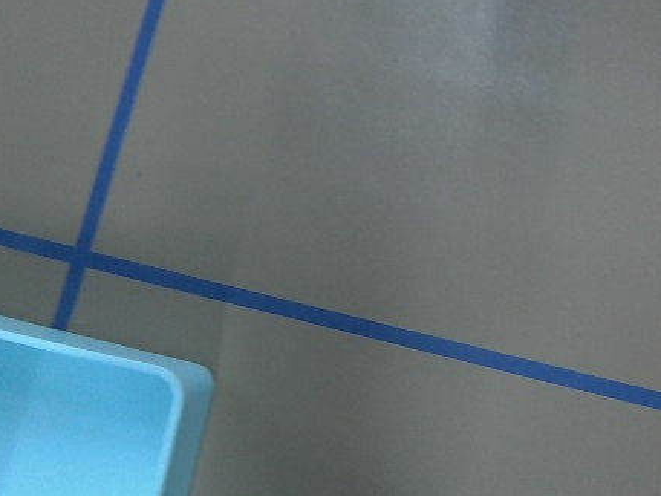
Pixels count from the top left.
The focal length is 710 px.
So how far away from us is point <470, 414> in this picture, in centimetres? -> It's roughly 44.2 centimetres from the lens.
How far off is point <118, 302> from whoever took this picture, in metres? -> Depth: 0.464 metres.
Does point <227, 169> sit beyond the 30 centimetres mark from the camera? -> Yes.
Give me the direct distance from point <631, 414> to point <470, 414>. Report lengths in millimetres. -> My estimate is 99 millimetres.
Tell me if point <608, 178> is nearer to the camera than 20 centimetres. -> No.
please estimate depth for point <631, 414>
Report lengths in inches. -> Close to 17.0 inches.
